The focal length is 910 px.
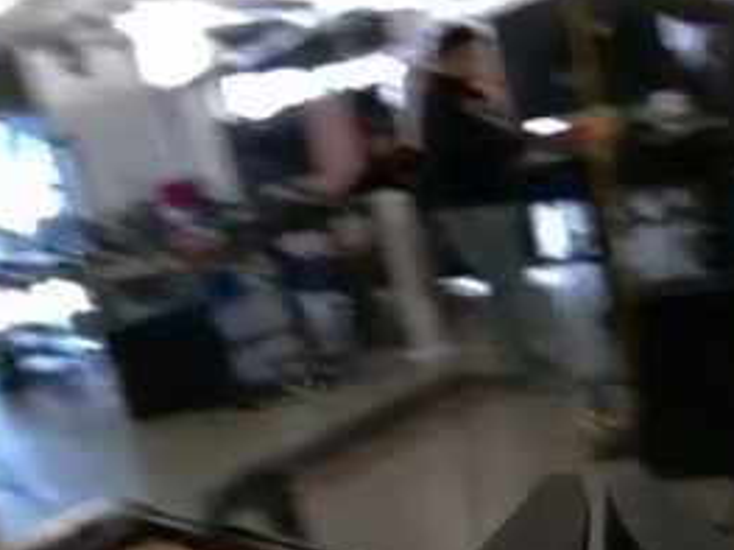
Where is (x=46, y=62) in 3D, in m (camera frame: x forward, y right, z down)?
(4.899, -1.552, -1.032)

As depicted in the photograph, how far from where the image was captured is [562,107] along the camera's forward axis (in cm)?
316.0

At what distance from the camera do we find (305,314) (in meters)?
5.039

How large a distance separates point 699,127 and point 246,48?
2801 millimetres

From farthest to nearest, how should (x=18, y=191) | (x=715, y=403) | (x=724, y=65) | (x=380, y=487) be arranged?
1. (x=18, y=191)
2. (x=380, y=487)
3. (x=724, y=65)
4. (x=715, y=403)

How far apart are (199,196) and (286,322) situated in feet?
2.606

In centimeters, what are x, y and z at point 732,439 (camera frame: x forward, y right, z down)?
(241.8, 102.8, 46.0)

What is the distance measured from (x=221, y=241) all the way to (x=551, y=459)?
2.580m

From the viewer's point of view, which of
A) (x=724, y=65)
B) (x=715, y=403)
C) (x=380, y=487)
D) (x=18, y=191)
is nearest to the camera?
(x=715, y=403)

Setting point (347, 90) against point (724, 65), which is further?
point (347, 90)

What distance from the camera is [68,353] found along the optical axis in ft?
16.032

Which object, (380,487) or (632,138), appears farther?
(380,487)

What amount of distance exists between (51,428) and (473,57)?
275.6 centimetres

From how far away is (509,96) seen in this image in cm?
331.4

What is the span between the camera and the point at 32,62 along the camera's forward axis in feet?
16.024

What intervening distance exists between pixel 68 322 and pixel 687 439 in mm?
3395

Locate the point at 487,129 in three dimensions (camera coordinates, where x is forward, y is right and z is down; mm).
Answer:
(3263, 434, -511)

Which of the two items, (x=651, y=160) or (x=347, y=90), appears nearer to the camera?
(x=651, y=160)

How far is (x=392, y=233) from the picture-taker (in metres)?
4.847

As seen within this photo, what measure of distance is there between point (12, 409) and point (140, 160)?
1.438m

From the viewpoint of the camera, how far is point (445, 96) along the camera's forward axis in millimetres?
3249

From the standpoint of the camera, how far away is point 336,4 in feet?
16.010

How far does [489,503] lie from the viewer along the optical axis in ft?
9.121
